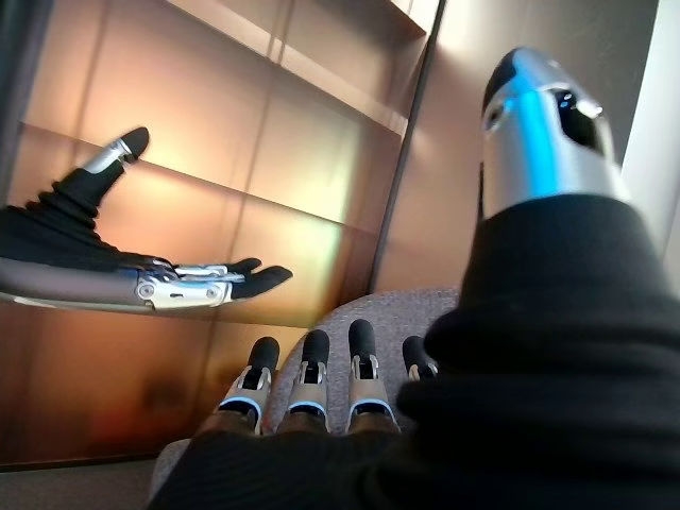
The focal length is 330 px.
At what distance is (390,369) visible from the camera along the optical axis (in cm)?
72.6

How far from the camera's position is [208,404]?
43.75 inches

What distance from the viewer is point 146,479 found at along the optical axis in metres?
0.930

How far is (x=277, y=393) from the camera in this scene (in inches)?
25.00

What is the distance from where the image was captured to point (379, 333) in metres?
0.739

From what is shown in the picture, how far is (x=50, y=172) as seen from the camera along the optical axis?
2.744 ft

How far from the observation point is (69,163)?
33.66 inches
